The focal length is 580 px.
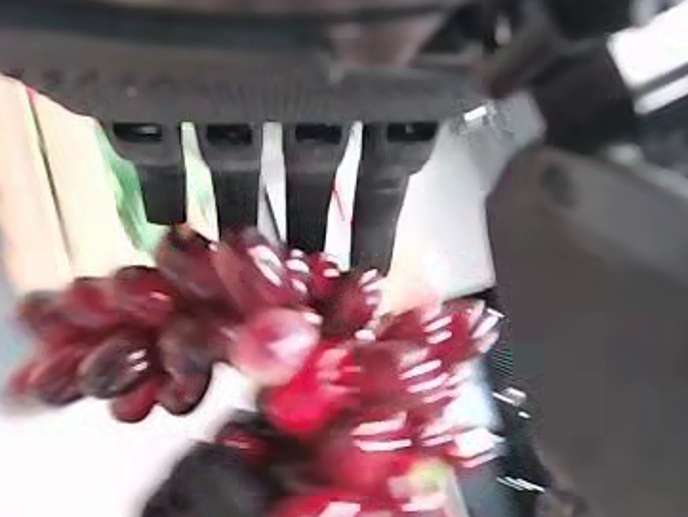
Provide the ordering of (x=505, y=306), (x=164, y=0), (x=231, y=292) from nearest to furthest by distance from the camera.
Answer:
(x=164, y=0), (x=505, y=306), (x=231, y=292)

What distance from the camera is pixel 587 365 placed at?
2.87 inches

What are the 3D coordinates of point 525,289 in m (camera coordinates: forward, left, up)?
(0.076, -0.022, -0.004)

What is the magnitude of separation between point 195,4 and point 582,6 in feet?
0.11

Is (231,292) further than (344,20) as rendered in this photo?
Yes

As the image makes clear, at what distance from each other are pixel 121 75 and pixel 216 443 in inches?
5.79

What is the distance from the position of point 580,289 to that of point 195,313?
0.11 m

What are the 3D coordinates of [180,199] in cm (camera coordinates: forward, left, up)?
(14.2, 4.1, 1.5)

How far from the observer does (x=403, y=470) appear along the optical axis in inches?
6.67

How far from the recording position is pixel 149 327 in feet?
0.52

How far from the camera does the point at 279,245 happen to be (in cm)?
16.8

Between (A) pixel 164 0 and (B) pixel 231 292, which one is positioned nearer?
(A) pixel 164 0

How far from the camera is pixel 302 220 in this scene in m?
0.16

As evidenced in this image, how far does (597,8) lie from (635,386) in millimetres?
39

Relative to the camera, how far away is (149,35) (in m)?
0.06

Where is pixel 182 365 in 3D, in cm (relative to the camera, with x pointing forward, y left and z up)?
(15.4, 4.5, -2.9)

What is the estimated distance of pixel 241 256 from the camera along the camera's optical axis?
6.23 inches

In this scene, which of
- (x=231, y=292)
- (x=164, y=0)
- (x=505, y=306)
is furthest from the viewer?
(x=231, y=292)

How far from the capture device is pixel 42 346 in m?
0.16

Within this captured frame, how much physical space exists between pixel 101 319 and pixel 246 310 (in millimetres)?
42

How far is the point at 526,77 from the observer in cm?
6.5

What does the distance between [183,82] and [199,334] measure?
0.10 meters
